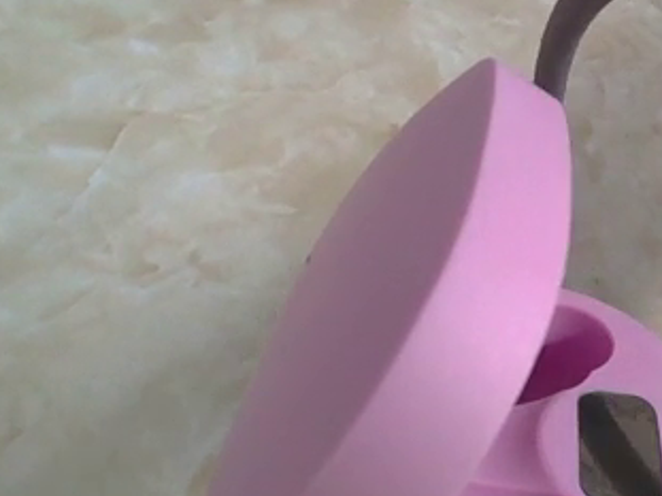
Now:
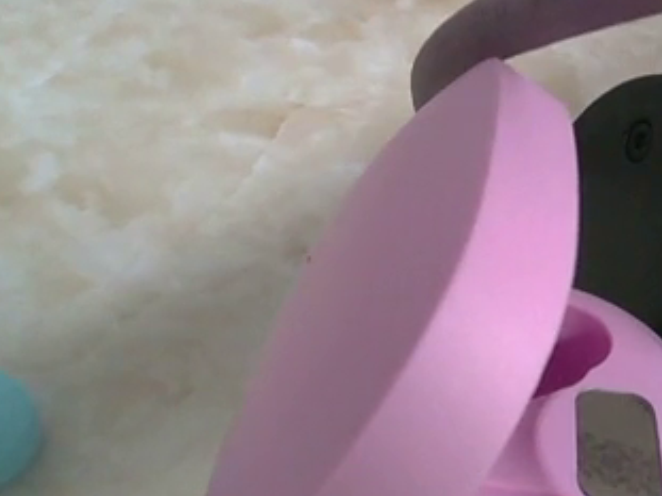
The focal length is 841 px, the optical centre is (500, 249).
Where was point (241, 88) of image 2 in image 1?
[73, 96]
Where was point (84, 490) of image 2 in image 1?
out of view
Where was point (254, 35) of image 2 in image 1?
[87, 38]
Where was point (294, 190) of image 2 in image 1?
[135, 204]
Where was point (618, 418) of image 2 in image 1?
moved
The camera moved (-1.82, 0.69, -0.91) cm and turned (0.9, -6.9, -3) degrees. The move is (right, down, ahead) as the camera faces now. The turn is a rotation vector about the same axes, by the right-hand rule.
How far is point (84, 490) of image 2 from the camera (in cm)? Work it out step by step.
Match in image 1: out of view, so can't triangulate
Depth by eye ≈ 29.4 cm
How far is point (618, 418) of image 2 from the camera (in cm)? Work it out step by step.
Match in image 1: it moved, so can't triangulate
Depth by eye ≈ 8.4 cm
